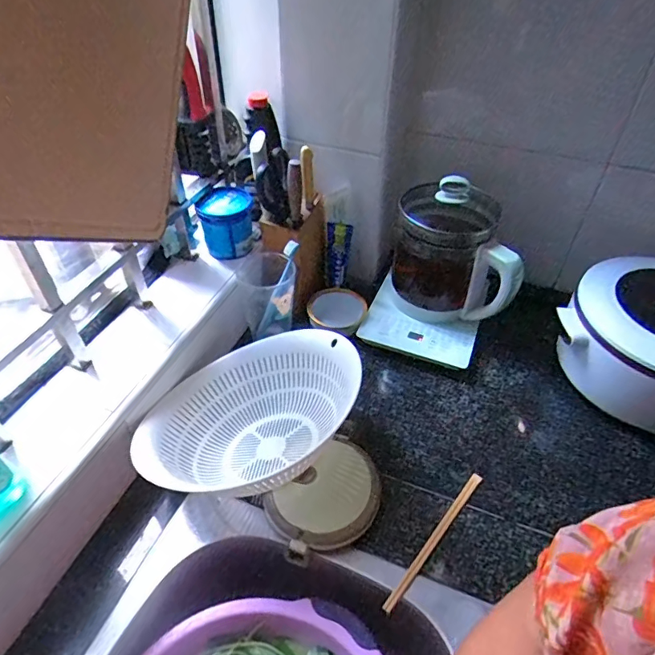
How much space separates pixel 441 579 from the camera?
54.4cm

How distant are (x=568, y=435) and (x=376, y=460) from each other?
292 mm

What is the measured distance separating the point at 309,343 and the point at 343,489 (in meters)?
0.197

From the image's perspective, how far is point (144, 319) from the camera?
67.8 centimetres

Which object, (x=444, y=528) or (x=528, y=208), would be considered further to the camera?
(x=528, y=208)

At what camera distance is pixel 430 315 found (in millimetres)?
800

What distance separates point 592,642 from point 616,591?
0.123ft

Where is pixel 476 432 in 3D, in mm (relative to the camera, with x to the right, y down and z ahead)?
(216, 152, 693)

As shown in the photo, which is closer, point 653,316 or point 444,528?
point 444,528

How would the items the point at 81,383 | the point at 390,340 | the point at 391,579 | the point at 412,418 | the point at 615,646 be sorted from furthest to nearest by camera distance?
the point at 390,340, the point at 412,418, the point at 81,383, the point at 391,579, the point at 615,646

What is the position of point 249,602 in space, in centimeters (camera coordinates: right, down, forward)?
(-9.0, 31.7, 55.1)

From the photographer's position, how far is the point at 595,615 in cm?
27.7

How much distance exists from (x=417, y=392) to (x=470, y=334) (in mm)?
137

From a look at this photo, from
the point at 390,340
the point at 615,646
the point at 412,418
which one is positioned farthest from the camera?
the point at 390,340

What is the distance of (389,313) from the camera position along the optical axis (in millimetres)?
812

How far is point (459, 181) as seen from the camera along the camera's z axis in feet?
2.286

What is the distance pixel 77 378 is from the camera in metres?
0.602

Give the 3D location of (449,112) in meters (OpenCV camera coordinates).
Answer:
(0.157, -0.277, 0.617)

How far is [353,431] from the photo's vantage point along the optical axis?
2.169ft

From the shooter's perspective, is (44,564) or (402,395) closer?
(44,564)

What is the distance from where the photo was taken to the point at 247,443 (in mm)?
642

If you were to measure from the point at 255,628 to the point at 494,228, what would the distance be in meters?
0.691

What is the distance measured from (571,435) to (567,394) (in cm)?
7.4
